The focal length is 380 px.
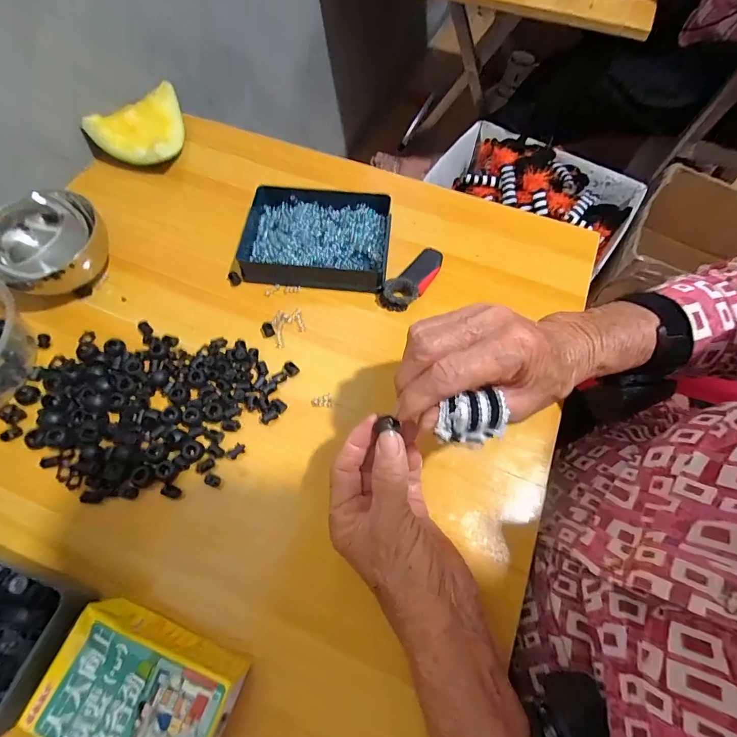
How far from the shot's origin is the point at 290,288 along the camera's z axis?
0.392 metres

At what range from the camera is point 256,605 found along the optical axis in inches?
10.79

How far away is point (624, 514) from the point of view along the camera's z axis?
10.15 inches

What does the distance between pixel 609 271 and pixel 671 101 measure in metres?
0.337

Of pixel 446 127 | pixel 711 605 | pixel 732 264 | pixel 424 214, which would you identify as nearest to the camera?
pixel 711 605

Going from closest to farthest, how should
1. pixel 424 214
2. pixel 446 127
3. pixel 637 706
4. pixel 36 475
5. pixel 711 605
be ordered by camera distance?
pixel 711 605, pixel 637 706, pixel 36 475, pixel 424 214, pixel 446 127

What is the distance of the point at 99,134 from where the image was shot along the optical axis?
0.447 metres

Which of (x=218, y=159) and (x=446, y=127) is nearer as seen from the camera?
(x=218, y=159)

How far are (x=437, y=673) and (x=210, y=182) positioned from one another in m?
0.516

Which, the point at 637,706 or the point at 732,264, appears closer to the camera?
the point at 637,706

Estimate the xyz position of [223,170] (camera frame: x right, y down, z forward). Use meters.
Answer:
(-0.177, -0.241, 0.469)

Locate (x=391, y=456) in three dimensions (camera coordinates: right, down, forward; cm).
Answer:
(1.5, 5.7, 24.8)

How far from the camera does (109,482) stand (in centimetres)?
30.5

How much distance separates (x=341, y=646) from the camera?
0.266 meters

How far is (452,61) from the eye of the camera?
1620 millimetres

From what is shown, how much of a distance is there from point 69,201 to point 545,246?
0.488 meters

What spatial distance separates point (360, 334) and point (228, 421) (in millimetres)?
145

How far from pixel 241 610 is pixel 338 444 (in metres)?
0.137

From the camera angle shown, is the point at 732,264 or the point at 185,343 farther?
the point at 185,343

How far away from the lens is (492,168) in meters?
0.796

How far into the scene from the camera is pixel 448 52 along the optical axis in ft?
5.201

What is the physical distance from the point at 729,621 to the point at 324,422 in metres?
0.266

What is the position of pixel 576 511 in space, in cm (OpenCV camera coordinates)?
(16.0, 11.0, 29.6)
